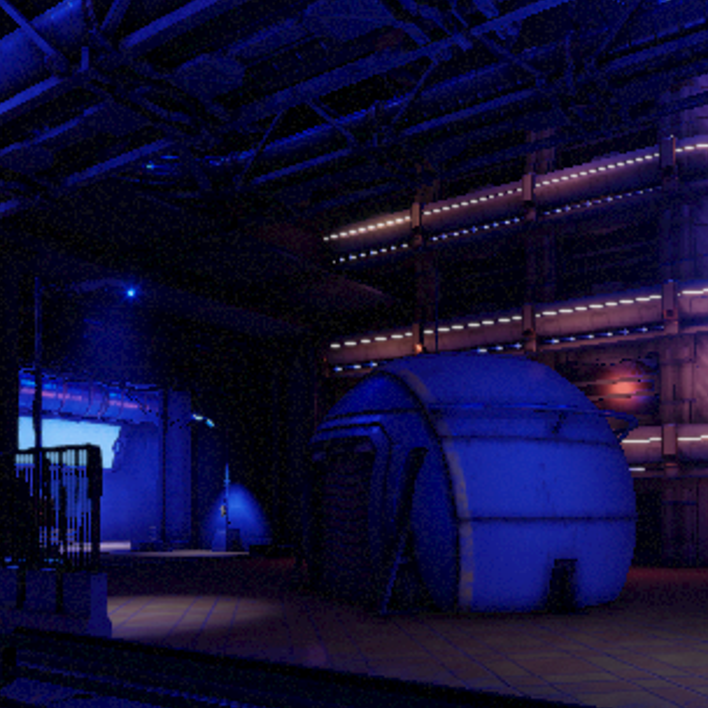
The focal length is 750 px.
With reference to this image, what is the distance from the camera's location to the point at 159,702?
9.84ft

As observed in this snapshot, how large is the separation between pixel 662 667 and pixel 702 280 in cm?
1848

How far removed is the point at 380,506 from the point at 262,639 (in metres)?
3.70

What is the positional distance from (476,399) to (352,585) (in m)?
4.68

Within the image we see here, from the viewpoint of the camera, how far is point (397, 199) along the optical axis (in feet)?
110

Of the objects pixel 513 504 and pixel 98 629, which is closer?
pixel 98 629

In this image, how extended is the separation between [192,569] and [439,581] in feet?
43.0

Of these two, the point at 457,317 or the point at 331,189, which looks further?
the point at 331,189

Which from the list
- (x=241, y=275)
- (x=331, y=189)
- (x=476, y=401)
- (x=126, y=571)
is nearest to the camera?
(x=476, y=401)

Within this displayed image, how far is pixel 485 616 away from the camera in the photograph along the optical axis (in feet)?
40.7

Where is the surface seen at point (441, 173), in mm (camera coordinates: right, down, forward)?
(2453, -4547, 20813)

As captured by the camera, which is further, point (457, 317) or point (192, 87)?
point (457, 317)

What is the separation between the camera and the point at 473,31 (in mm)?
11045

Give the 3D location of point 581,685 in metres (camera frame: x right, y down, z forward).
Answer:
(2.41, 3.52, 7.19)

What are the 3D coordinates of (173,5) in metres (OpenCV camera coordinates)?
(-2.43, -4.74, 12.11)

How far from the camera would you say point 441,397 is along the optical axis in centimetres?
1407

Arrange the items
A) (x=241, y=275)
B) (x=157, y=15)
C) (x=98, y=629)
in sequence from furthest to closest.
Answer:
(x=241, y=275) > (x=157, y=15) > (x=98, y=629)

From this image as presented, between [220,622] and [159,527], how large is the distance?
2677 centimetres

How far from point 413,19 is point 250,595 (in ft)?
37.8

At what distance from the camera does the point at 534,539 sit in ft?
41.8

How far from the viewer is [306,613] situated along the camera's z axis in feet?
43.0

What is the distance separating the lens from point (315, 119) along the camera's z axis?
178ft

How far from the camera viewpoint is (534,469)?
13.1m
